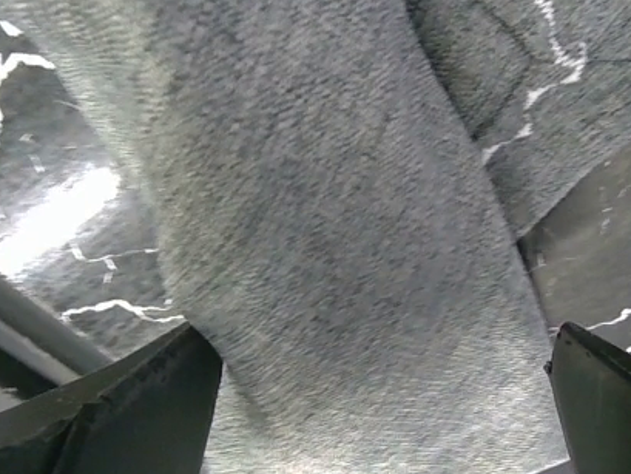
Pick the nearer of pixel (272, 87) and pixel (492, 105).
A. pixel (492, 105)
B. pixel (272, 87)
B
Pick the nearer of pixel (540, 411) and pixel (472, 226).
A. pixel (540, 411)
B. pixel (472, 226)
B
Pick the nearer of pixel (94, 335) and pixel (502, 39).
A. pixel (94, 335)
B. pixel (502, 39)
B
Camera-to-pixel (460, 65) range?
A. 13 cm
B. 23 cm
A
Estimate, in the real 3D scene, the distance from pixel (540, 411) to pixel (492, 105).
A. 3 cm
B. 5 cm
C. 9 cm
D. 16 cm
C
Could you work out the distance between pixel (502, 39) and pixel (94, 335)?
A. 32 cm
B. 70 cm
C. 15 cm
C
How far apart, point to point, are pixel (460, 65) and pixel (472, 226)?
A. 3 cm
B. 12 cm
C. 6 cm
A
